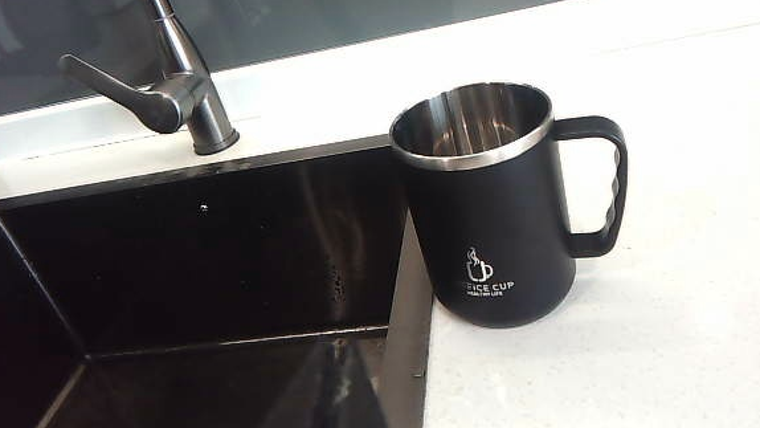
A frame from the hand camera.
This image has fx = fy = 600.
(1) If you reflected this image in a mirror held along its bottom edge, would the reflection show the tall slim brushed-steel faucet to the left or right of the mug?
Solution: Left
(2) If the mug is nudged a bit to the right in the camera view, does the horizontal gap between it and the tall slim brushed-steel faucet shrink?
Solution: No
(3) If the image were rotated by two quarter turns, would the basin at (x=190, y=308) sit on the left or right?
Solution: Right
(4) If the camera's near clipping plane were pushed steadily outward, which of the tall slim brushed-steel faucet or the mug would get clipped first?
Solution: The mug
